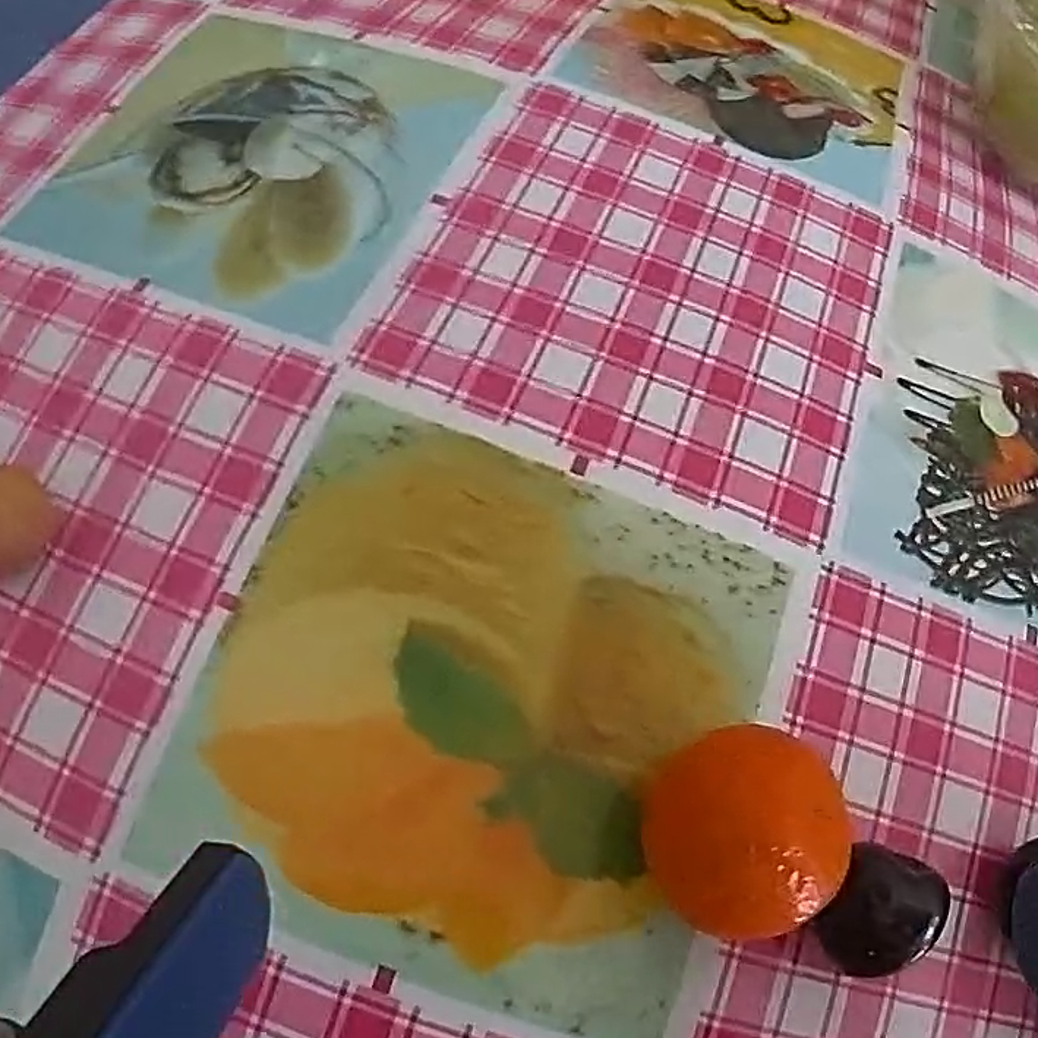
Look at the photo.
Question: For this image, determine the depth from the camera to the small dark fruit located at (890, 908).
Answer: 16 centimeters

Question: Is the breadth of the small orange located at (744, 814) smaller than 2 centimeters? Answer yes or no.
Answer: no

